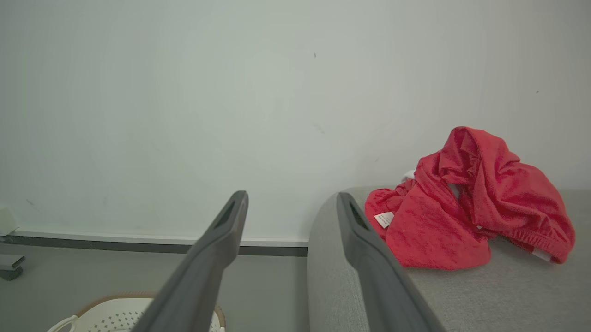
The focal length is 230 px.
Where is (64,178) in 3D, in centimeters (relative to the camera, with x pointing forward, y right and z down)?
(63.4, -67.7, -1.7)

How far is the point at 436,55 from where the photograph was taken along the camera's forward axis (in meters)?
0.485

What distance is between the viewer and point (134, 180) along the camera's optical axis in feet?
2.085

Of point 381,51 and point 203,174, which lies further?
point 203,174

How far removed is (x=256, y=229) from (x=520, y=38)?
2.696ft

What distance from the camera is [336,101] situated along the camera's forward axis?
0.535m

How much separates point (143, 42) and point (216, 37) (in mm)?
166

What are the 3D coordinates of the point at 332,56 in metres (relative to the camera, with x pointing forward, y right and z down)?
(0.491, 0.084, -0.282)

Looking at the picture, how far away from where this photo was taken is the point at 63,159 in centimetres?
60.7

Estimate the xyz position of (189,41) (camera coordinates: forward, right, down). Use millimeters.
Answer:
(480, -228, -313)

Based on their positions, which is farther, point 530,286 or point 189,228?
point 189,228

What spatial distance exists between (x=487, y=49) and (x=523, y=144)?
0.286 m

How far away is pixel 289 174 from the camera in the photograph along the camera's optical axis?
2.048 feet

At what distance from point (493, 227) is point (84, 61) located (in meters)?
0.826

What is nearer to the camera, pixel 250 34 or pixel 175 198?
pixel 250 34

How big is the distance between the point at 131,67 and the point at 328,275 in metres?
0.615

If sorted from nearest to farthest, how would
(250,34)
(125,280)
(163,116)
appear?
1. (250,34)
2. (163,116)
3. (125,280)

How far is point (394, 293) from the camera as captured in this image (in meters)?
0.060

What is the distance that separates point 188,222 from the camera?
703mm

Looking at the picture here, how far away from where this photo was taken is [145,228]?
71.4 cm

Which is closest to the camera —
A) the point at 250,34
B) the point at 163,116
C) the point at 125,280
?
the point at 250,34

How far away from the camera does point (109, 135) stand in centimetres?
57.6

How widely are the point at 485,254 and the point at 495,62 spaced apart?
49.7 cm
